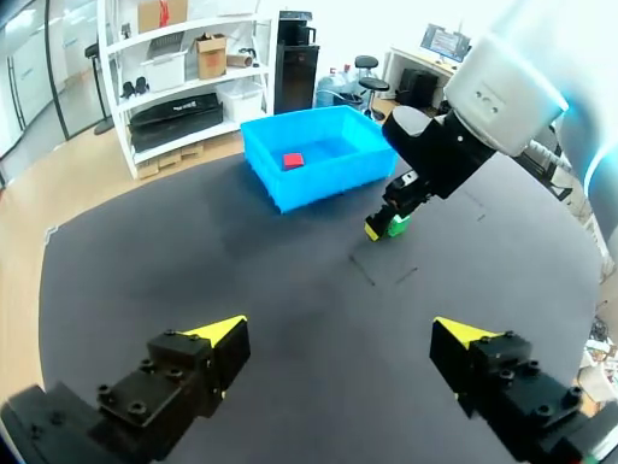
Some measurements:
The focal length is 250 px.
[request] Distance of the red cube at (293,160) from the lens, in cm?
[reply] That's 38.4 centimeters.
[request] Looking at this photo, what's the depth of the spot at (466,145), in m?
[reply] Depth: 0.185 meters.
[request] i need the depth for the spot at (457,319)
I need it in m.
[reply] The depth is 0.259 meters.
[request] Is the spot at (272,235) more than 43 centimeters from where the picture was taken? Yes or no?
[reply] no
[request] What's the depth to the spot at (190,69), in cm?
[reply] I'd say 127.8 centimeters.
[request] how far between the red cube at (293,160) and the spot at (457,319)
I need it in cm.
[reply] About 32.5 centimeters, straight-line.
